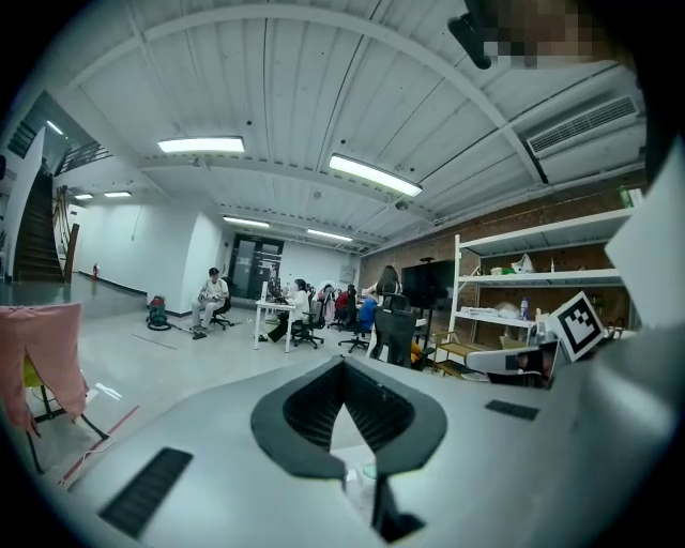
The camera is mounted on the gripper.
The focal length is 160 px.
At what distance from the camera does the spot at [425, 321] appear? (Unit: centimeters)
237.1 centimeters

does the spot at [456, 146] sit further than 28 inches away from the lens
yep

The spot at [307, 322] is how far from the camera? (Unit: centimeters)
268.3 centimeters

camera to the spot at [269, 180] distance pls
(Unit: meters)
2.551 meters

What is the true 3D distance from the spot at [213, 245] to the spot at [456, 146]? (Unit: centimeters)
543.8 centimeters

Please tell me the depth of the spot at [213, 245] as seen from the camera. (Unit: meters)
3.773 meters

